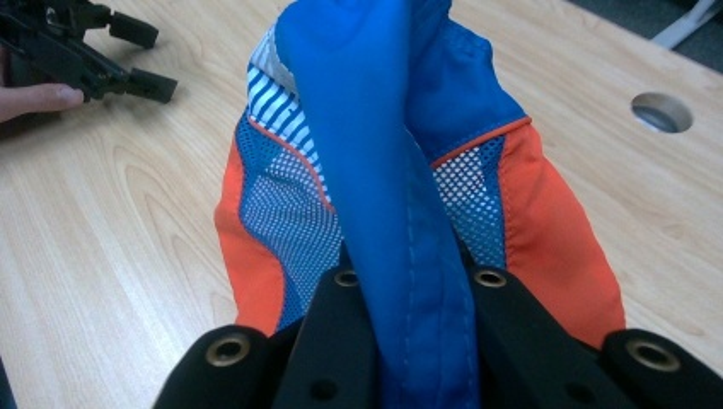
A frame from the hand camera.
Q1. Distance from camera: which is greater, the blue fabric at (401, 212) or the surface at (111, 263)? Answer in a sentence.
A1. The surface at (111, 263) is further.

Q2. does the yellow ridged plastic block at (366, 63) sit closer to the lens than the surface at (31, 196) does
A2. No yellow ridged plastic block in view, so I can't say.

